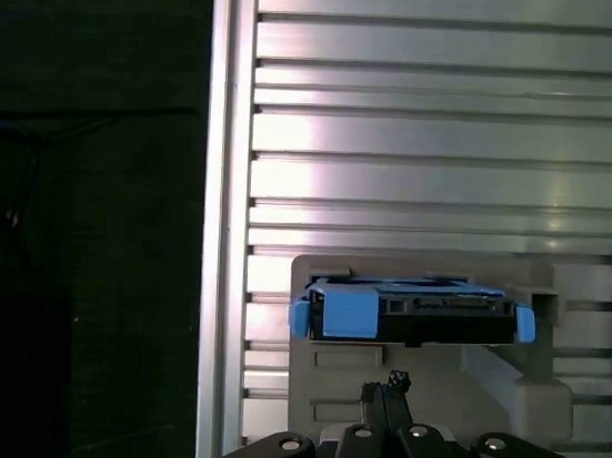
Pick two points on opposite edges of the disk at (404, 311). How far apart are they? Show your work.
Physical size ≈ 11.3 cm
Opposite edges: (290, 307), (532, 316)
Size in the image = √((532 − 290)² + (316 − 307)²) = 242 px
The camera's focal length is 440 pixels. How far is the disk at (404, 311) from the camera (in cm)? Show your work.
Depth = focal length × physical size ÷ size in the image = 440 × 11.3 ÷ 242 = 20.5 cm
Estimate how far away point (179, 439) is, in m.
1.125
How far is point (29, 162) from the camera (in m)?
1.054
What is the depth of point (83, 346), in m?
1.124
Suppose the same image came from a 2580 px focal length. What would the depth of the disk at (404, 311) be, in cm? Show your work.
Depth = focal length × physical size ÷ size in the image = 2580 × 11.3 ÷ 242 = 120.5 cm
